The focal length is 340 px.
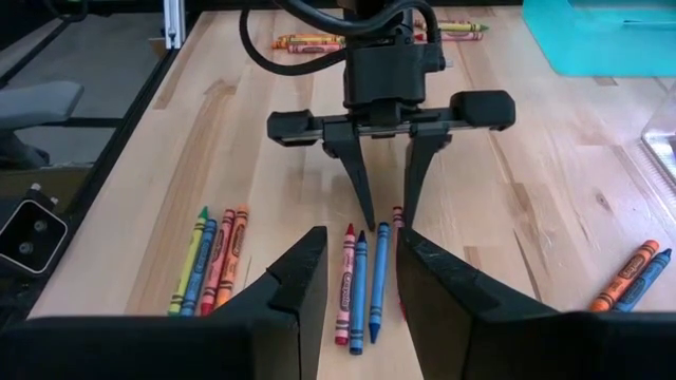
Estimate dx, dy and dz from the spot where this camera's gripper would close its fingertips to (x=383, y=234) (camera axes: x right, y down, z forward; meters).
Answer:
(0.028, 0.018, 0.159)

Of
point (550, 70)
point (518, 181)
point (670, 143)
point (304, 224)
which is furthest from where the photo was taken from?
point (550, 70)

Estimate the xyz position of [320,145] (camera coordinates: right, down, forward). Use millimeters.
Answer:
(-14, -43, 342)

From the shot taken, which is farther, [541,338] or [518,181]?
[518,181]

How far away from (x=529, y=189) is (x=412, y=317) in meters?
0.26

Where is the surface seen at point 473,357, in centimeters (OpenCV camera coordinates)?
(2.5, 3.0, 6.1)

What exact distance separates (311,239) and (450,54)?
41.8cm

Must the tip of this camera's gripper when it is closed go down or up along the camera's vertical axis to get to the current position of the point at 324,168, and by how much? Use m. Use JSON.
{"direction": "up", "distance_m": 0.037}

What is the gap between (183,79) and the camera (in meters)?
0.42

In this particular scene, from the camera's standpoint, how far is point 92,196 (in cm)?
30.7

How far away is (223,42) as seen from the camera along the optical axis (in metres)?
0.47

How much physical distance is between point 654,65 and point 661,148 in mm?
127

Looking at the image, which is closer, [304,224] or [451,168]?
[304,224]

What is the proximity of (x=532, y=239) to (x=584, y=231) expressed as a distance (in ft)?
0.14

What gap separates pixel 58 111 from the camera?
0.60 metres

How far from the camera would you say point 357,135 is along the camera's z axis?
10.17 inches

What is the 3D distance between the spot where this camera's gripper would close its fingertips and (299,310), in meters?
0.05

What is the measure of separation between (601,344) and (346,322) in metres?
0.21

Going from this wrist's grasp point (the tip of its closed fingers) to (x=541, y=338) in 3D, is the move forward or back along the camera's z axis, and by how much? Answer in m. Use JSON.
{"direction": "back", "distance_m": 0.065}

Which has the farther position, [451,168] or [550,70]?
[550,70]

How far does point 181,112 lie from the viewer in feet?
1.25

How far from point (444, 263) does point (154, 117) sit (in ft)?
1.26

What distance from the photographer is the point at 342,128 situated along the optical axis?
257 mm

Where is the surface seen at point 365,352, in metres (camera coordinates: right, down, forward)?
(0.020, 0.107, 0.222)

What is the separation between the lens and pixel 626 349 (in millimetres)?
35

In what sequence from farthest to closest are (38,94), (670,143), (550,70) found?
(38,94) > (550,70) > (670,143)

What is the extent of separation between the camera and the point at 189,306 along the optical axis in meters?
0.24
